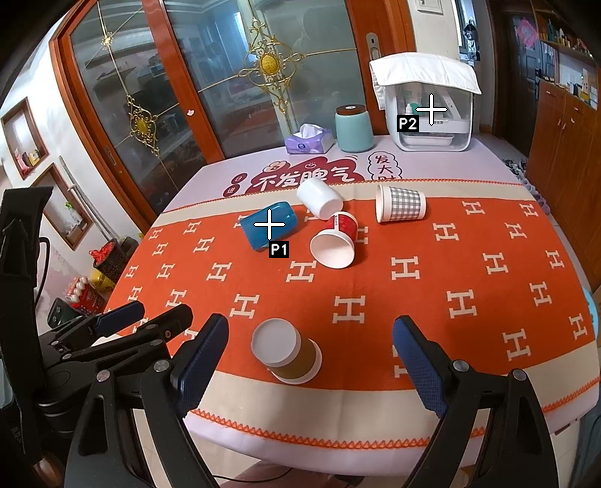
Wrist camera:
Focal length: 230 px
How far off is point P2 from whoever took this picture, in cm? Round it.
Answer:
50 cm
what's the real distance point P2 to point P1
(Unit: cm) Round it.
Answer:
56 cm
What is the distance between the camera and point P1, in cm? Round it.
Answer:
44 cm
